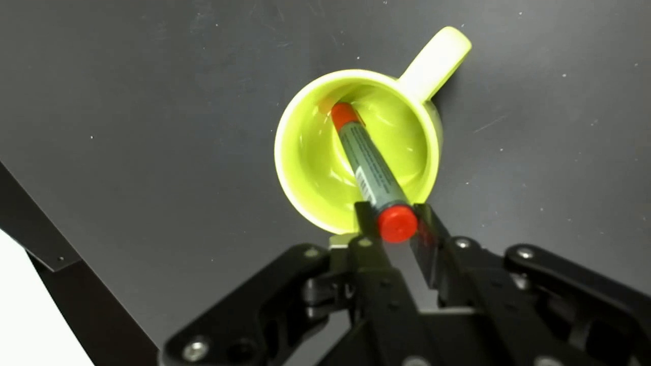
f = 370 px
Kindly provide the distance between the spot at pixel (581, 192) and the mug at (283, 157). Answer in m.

I'd say 0.197m.

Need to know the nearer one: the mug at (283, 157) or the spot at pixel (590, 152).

the mug at (283, 157)

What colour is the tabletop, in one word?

grey

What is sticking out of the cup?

a marker

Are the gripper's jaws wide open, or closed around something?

closed around something

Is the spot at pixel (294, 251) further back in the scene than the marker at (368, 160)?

No.

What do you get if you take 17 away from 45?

28

